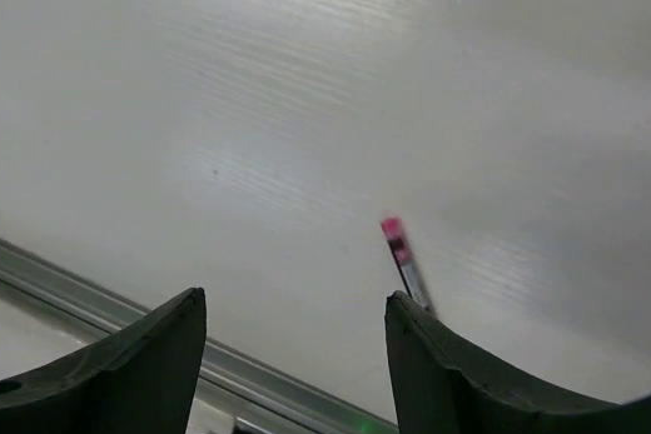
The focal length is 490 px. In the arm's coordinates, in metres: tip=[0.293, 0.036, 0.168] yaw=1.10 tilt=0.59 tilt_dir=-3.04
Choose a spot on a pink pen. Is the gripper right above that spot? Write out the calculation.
Pink pen: at (392, 227)
Going straight down, the gripper lands at: (396, 174)
Error right in the image ≈ 0.000 m
Error up in the image ≈ -0.031 m
Image right, in the arm's axes = (cos(yaw), sin(yaw)) = (cos(1.10), sin(1.10)) = (0.454, 0.891)
Image up, in the arm's axes = (-sin(yaw), cos(yaw)) = (-0.891, 0.454)
Move = error right × image right + error up × image up = 0.000 × (0.454, 0.891) + (-0.031) × (-0.891, 0.454) = (0.028, -0.014) m
New position = tip + move = (0.293, 0.036) + (0.028, -0.014) = (0.321, 0.022) m
Distance to move = √(0.028² + (-0.014)²) = 0.031 m
Lined up (within 0.02 m)? 0.031 ≥ 0.02, so no
